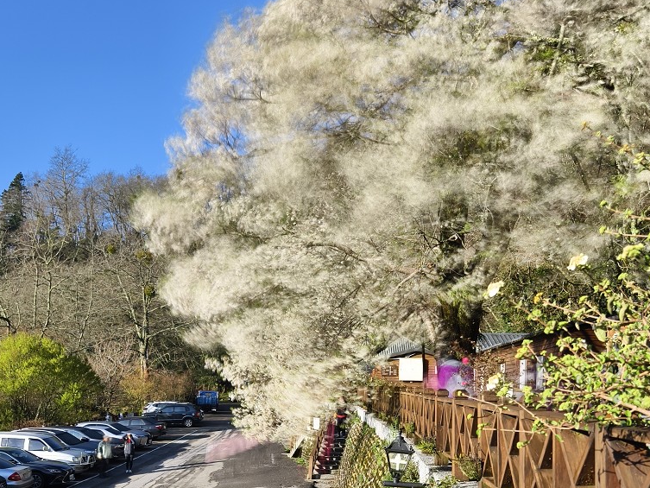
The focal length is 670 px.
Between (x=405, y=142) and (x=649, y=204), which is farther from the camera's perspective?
(x=405, y=142)

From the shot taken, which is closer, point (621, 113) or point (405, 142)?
point (621, 113)

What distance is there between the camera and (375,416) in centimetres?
1661

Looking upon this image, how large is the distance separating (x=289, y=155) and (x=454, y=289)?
390 cm

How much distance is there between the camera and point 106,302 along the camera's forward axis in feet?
136

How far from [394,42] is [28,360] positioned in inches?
810

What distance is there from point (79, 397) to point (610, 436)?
28.2 meters

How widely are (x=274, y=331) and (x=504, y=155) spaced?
542 centimetres

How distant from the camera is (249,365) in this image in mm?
13947

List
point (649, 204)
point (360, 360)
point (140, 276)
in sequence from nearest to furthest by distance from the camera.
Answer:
point (649, 204)
point (360, 360)
point (140, 276)

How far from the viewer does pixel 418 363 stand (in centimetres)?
1450

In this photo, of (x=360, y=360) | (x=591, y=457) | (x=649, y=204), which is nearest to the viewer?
(x=591, y=457)

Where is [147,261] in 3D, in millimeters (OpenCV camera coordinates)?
(-9007, 867, 34431)

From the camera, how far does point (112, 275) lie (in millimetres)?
41896

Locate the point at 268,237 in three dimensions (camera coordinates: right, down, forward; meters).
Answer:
(-1.10, -0.12, 13.30)

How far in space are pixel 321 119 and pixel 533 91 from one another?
12.7ft

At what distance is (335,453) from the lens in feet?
71.2

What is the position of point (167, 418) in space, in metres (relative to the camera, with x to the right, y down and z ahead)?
(-8.85, 9.84, 38.41)

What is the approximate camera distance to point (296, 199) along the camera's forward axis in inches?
506

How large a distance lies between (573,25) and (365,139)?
13.1 ft

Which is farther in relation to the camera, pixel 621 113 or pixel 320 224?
pixel 320 224

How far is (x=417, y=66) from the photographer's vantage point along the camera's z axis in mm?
11340

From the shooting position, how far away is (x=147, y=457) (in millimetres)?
26626
